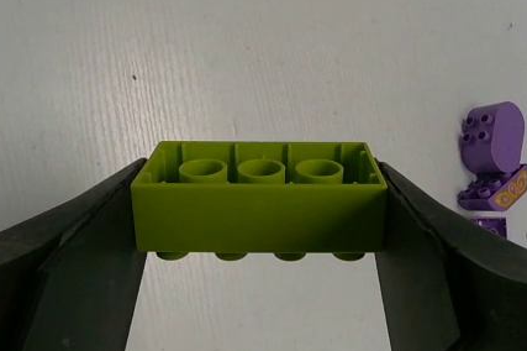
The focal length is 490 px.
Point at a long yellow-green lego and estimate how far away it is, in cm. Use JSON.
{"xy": [258, 213], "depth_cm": 12.2}
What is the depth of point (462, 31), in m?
0.450
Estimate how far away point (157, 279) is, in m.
0.288
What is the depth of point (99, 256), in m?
0.107
